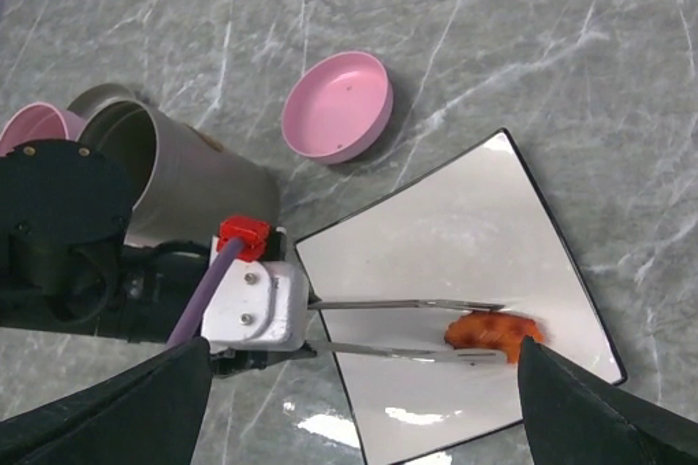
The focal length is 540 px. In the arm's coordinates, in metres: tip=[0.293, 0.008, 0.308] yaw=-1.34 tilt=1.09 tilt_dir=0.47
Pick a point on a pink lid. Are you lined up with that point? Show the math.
Pink lid: pixel (338, 108)
Going straight down, the gripper lands at: (540, 363)
Offset right in the image: about -0.177 m
Offset up in the image: about 0.244 m
Image right, in the arm's axes = (cos(yaw), sin(yaw)) = (cos(-1.34), sin(-1.34)) = (0.229, -0.973)
Image up, in the arm's axes = (-sin(yaw), cos(yaw)) = (0.973, 0.229)
Move = offset right * image right + offset up * image up = -0.177 * (0.229, -0.973) + 0.244 * (0.973, 0.229) = (0.197, 0.228) m
New position = tip + move = (0.293, 0.008) + (0.197, 0.228) = (0.490, 0.236) m
Distance to move = sqrt(0.197^2 + 0.228^2) = 0.301 m
Lined up (within 0.02 m)? 0.301 >= 0.02, so no
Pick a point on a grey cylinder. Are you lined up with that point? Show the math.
Grey cylinder: pixel (193, 183)
Going straight down, the gripper lands at: (540, 363)
Offset right in the image: about -0.247 m
Offset up in the image: about 0.143 m
Image right, in the arm's axes = (cos(yaw), sin(yaw)) = (cos(-1.34), sin(-1.34)) = (0.229, -0.973)
Image up, in the arm's axes = (-sin(yaw), cos(yaw)) = (0.973, 0.229)
Move = offset right * image right + offset up * image up = -0.247 * (0.229, -0.973) + 0.143 * (0.973, 0.229) = (0.083, 0.273) m
New position = tip + move = (0.293, 0.008) + (0.083, 0.273) = (0.376, 0.281) m
Distance to move = sqrt(0.083^2 + 0.273^2) = 0.285 m
Lined up (within 0.02 m)? 0.285 >= 0.02, so no
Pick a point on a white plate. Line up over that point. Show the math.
White plate: pixel (469, 233)
Going straight down, the gripper lands at: (540, 363)
Offset right in the image: about -0.049 m
Offset up in the image: about 0.105 m
Image right, in the arm's axes = (cos(yaw), sin(yaw)) = (cos(-1.34), sin(-1.34)) = (0.229, -0.973)
Image up, in the arm's axes = (-sin(yaw), cos(yaw)) = (0.973, 0.229)
Move = offset right * image right + offset up * image up = -0.049 * (0.229, -0.973) + 0.105 * (0.973, 0.229) = (0.091, 0.072) m
New position = tip + move = (0.293, 0.008) + (0.091, 0.072) = (0.384, 0.080) m
Distance to move = sqrt(0.091^2 + 0.072^2) = 0.116 m
Lined up before the move (within 0.02 m)? 0.116 >= 0.02, so no
